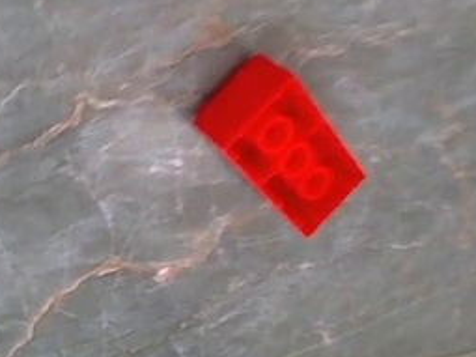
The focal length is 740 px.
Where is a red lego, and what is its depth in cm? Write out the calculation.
Position in the image: (262, 116)
Edge pixels: (248, 177), (318, 109)
Size in pixels = sqrt((318 - 248)^2 + (177 - 109)^2) = 98 px
Actual size: about 3.1 cm
Distance from the camera = focal length * actual size / size in pixels = 740 * 3.1 / 98 = 23.4 cm
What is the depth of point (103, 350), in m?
0.272
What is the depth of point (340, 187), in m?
0.257
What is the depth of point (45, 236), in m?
0.234
